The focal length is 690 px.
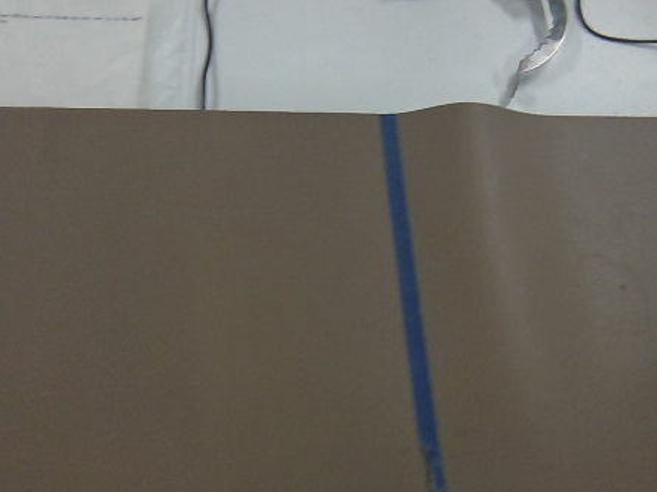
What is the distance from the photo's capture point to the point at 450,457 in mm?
312

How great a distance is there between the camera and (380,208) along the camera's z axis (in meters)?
0.368

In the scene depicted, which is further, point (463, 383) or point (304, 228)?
point (304, 228)

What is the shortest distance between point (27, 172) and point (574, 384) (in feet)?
0.979

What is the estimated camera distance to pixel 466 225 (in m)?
0.367

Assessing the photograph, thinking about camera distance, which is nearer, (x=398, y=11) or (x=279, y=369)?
(x=279, y=369)

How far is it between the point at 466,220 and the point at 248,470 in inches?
6.71

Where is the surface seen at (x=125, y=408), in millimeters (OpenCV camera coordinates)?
(-92, 74, 317)

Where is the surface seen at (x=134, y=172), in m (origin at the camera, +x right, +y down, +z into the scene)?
(-0.101, -0.038, 0.371)

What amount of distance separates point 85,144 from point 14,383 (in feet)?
0.426

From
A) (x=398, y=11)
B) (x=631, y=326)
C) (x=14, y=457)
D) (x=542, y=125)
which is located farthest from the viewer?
(x=398, y=11)

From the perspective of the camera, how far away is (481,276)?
35.5cm

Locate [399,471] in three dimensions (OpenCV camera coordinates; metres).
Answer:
(0.032, 0.103, 0.308)

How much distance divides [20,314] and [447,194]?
22.2cm

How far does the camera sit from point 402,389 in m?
0.325

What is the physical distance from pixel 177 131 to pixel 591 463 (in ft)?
0.895

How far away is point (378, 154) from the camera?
1.254ft

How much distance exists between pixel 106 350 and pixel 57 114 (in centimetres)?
13.9

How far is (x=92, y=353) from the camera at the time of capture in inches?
12.92

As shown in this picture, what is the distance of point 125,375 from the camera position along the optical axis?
0.324m

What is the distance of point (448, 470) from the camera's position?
310 millimetres

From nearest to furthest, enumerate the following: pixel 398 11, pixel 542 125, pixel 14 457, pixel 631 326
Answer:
pixel 14 457 → pixel 631 326 → pixel 542 125 → pixel 398 11

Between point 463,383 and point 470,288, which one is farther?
point 470,288
